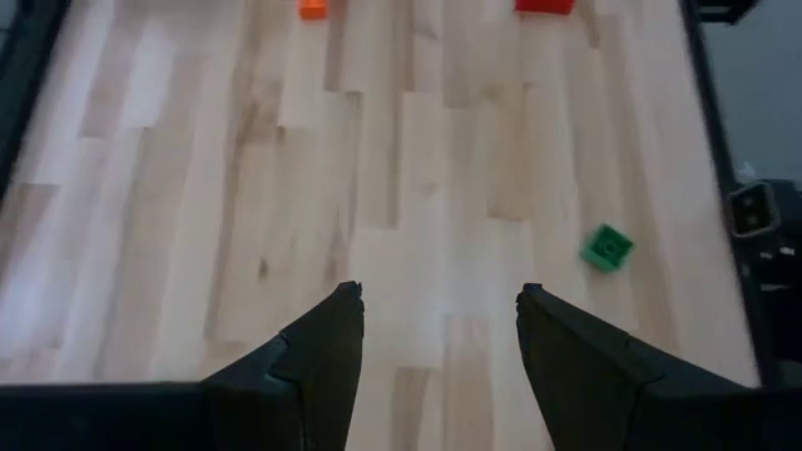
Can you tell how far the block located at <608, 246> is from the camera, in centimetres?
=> About 36.9 centimetres
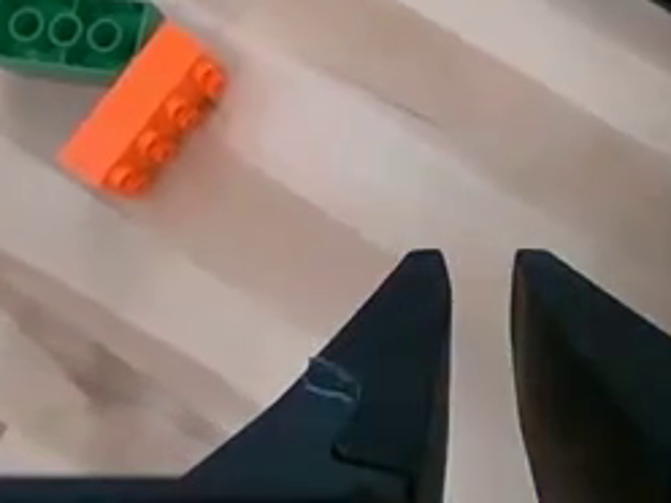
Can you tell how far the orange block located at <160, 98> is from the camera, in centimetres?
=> About 32.1 centimetres
